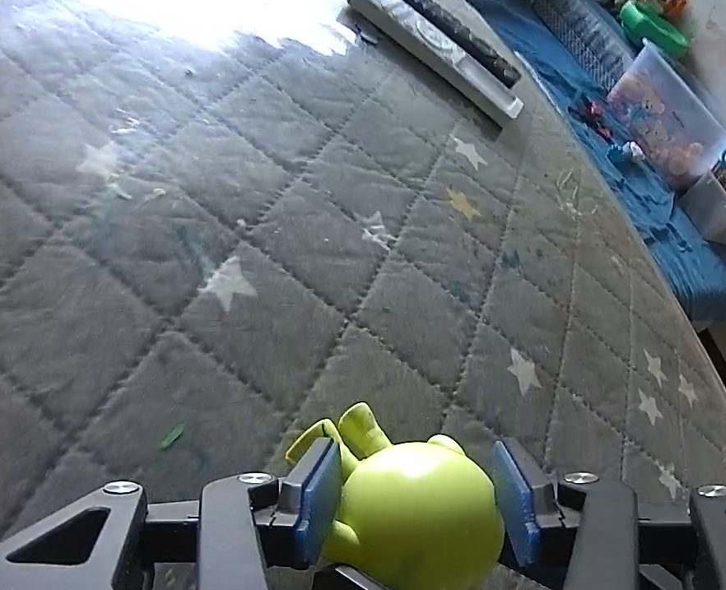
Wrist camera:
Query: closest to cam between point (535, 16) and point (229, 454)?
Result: Point (229, 454).
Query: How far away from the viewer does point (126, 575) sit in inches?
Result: About 3.0 in.
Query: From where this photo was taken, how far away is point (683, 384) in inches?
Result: About 14.4 in.
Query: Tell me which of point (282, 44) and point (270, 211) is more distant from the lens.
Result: Point (282, 44).
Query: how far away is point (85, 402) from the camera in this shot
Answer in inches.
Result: About 6.7 in.
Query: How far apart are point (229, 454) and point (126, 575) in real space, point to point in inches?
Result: About 4.4 in.
